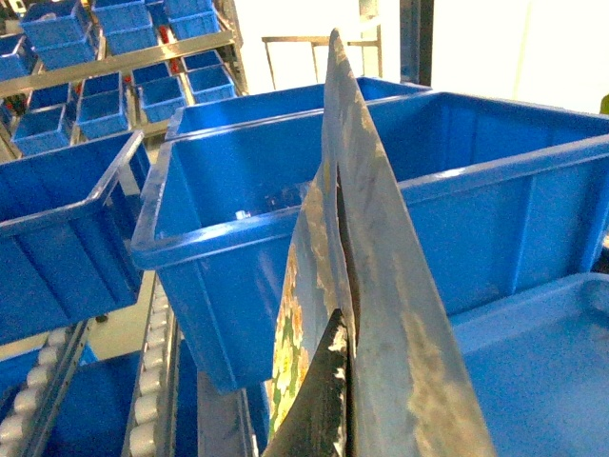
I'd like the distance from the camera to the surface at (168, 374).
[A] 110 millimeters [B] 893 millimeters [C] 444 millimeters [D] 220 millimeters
[C]
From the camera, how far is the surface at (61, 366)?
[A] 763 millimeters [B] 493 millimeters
[B]
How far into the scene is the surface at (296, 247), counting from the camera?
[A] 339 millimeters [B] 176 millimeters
[B]
